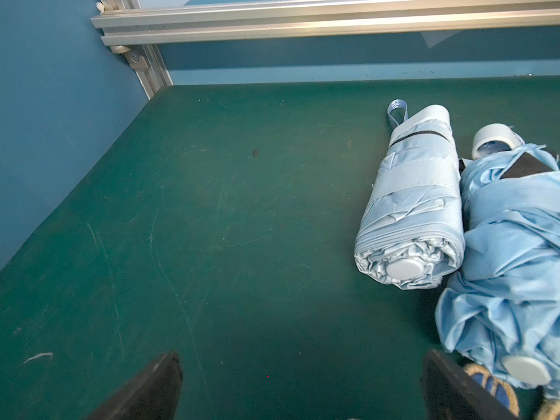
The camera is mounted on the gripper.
how far forward along the tool axis is the light blue umbrella at column 551, row 308 relative to the finger tips
Reply in plain English. -> About 0.015m, forward only.
Does the end effector have to travel left to line up with the light blue umbrella at column 551, row 308? True or false? -> false
Please tell me how far I should go up or down in the gripper's own frame to center on the light blue umbrella at column 551, row 308. Reply in plain English. -> That's 0.007m up, gripper frame.
